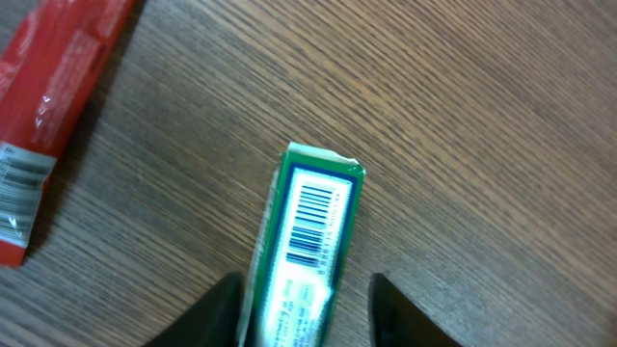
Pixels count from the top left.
**If the photo is trimmed a little at a time from the top, which of the red stick packet at <56, 54> or the green packet at <315, 187> gets cut off first?**
the red stick packet

**Turn this picture upside down. Is the green packet at <315, 187> then on the left or right of the red stick packet at <56, 54>?**
left

**Suppose the gripper picks items starting from the bottom of the frame and working up. Which of the red stick packet at <56, 54> or the green packet at <315, 187> does it pick second?**
the red stick packet

**If the camera were pointing due south, would the green packet at <315, 187> be east or west of the red stick packet at <56, 54>?**
west

